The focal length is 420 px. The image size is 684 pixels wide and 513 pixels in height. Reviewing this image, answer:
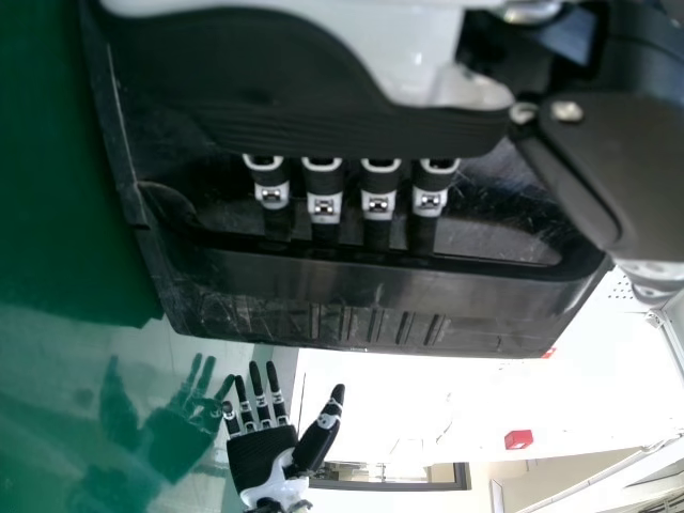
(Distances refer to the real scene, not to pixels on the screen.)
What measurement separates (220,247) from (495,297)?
0.405 ft

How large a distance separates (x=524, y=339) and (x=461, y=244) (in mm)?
96

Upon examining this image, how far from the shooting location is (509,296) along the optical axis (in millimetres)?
184

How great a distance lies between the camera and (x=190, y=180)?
0.536 ft

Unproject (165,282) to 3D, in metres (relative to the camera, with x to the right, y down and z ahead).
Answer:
(-0.098, 0.019, 0.208)

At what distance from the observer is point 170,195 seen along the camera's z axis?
16.8cm

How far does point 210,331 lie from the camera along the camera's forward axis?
0.779 ft

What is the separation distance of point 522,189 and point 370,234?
0.065 meters

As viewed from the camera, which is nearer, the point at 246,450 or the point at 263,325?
the point at 263,325

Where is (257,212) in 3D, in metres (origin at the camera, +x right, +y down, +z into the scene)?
(-0.040, -0.014, 0.174)

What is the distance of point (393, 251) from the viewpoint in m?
0.178

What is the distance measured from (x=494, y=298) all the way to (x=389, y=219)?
64 mm

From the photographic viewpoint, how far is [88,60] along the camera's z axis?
127mm

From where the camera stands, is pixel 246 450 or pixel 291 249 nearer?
pixel 291 249

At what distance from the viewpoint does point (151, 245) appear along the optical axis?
18.9cm

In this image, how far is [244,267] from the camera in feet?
0.589

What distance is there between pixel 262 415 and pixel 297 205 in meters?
0.316

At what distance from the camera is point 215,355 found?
38.2cm

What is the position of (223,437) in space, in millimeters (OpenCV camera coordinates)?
(-147, 221, 442)

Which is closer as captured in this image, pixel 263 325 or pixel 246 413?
pixel 263 325

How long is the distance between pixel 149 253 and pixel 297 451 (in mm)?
249
